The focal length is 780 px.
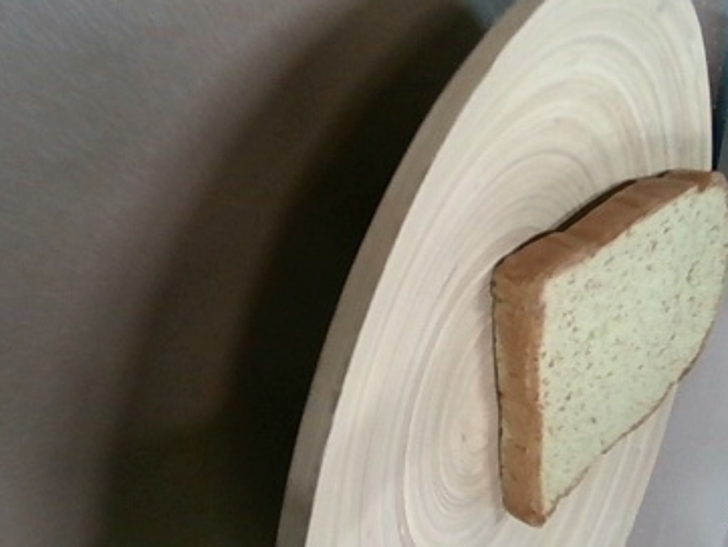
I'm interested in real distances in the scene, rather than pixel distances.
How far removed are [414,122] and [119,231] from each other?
103mm

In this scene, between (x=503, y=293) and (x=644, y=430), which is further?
(x=644, y=430)

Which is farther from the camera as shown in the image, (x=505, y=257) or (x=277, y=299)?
(x=505, y=257)

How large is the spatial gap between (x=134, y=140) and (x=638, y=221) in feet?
0.59

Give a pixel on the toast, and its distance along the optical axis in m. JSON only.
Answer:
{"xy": [610, 336], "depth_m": 0.281}

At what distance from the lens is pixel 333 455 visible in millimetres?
150

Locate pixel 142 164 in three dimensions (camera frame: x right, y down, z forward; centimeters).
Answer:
(-4.3, -2.1, 15.3)

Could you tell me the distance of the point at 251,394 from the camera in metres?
0.19

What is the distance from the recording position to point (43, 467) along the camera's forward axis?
0.15 meters

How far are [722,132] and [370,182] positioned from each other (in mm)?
369

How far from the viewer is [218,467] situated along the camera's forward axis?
0.19m

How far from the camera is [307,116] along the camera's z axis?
0.19 meters

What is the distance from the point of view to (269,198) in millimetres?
184

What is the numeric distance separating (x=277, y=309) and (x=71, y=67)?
3.03 inches

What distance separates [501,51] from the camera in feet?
0.60

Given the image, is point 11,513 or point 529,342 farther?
point 529,342

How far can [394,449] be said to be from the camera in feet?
0.70

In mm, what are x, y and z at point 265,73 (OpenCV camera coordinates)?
(-22, -43, 175)
